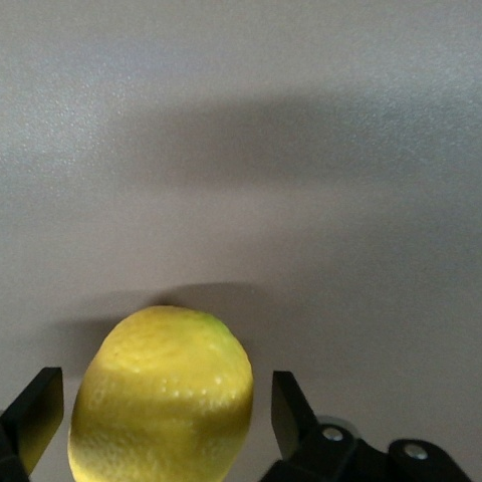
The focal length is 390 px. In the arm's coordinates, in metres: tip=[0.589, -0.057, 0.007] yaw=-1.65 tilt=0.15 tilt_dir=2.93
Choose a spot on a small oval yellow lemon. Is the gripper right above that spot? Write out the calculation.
Small oval yellow lemon: at (162, 401)
Where the gripper would land: (169, 378)
Offset right in the picture ≈ 0.003 m
Offset up in the picture ≈ 0.027 m (as if seen from straight overhead; perspective puts the point's pixel below the landing spot)
Picture right, in the arm's axes = (cos(yaw), sin(yaw)) = (cos(-1.65), sin(-1.65)) = (-0.079, -0.997)
Picture up, in the arm's axes = (-sin(yaw), cos(yaw)) = (0.997, -0.079)
Move = offset right × picture right + offset up × picture up = 0.003 × (-0.079, -0.997) + 0.027 × (0.997, -0.079) = (0.027, -0.005) m
Goal = tip + move = (0.589, -0.057) + (0.027, -0.005) = (0.616, -0.062) m
Distance to move = √(0.027² + (-0.005)²) = 0.027 m
Lined up (within 0.02 m)? 0.027 ≥ 0.02, so no
